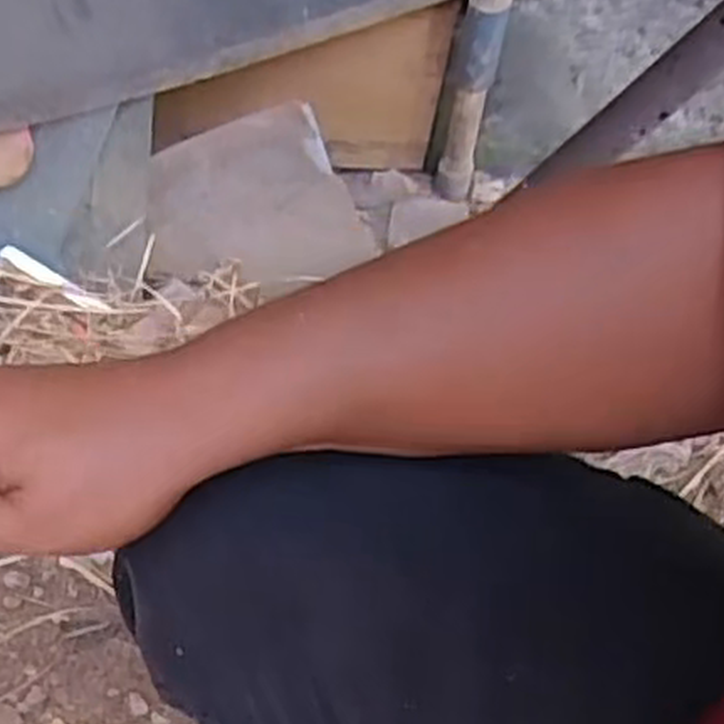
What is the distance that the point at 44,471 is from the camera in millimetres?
351

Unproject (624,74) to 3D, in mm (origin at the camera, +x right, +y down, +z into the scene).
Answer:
(229, -251, 1017)

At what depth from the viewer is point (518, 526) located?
430mm

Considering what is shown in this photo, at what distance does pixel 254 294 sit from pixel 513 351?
587 millimetres

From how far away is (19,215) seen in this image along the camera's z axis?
3.036ft

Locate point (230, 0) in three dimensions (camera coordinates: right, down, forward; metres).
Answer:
(-0.107, -0.275, 0.836)

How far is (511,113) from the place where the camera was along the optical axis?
1.03m

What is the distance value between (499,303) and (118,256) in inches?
23.96

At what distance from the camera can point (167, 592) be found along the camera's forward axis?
0.40 meters

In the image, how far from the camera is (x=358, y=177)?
1.07m

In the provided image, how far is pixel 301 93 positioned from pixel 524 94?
0.21 meters

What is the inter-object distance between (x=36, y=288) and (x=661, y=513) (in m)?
0.64

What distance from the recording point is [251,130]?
92.5 centimetres

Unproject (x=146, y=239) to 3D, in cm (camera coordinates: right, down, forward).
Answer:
(-20.0, -11.0, 93.7)

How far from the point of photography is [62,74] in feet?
2.76

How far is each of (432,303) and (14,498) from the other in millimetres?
167

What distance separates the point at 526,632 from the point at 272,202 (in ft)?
2.13

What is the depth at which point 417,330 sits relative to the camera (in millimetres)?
380
